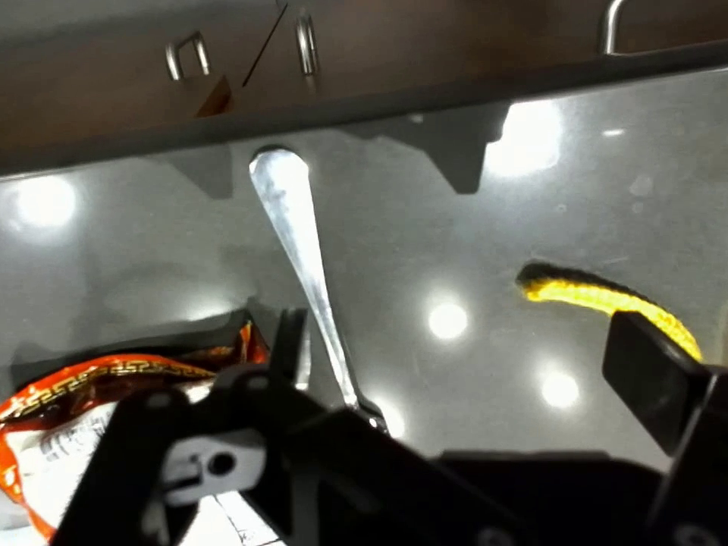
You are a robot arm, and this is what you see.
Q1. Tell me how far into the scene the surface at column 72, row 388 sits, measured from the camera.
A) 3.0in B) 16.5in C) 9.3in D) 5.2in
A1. C

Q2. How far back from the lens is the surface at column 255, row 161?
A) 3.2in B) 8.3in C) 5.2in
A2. B

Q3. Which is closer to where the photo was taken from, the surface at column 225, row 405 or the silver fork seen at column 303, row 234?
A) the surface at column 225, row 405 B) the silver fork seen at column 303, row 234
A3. A

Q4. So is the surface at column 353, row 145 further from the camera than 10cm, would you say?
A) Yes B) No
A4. A

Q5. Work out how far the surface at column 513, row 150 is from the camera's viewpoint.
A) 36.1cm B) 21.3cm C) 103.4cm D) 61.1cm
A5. B

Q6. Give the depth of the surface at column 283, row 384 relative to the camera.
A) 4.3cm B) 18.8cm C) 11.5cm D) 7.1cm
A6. C

